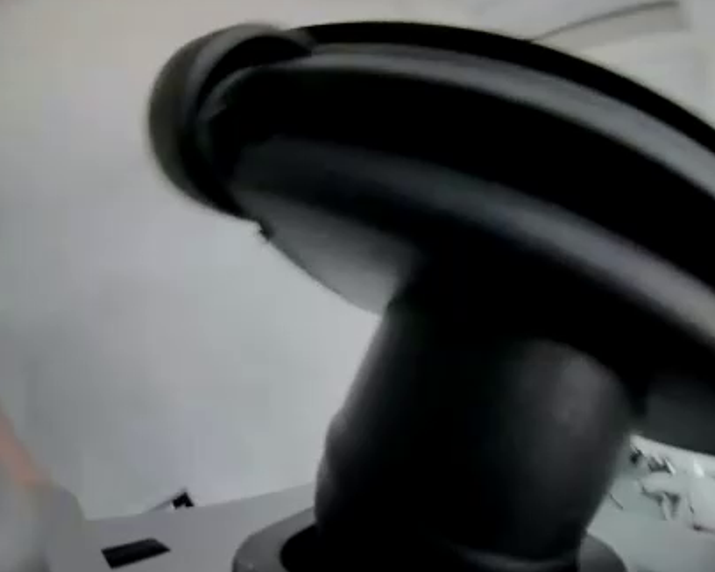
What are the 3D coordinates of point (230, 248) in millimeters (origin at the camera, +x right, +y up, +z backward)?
(-323, 100, -708)

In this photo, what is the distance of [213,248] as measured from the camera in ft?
2.26

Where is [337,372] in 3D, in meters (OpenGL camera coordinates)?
(-0.071, -0.265, -0.822)

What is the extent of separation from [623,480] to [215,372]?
1776 mm

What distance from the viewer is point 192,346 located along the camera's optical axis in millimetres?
661

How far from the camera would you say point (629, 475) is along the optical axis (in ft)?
2.12

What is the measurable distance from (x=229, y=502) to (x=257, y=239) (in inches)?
30.01

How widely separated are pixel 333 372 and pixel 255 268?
373mm

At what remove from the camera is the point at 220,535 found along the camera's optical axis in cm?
58.0

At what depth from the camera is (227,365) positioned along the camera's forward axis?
2.274ft

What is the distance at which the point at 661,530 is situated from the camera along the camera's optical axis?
308 millimetres

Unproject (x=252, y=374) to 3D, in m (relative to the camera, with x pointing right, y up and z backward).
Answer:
(-0.296, -0.227, -0.719)

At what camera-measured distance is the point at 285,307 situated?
76.1 centimetres

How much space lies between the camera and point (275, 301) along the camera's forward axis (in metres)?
0.75

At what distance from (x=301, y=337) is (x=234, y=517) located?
60.1cm

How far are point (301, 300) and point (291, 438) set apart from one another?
417 millimetres

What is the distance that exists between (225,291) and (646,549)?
1.70 m

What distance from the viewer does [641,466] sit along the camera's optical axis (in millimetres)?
649
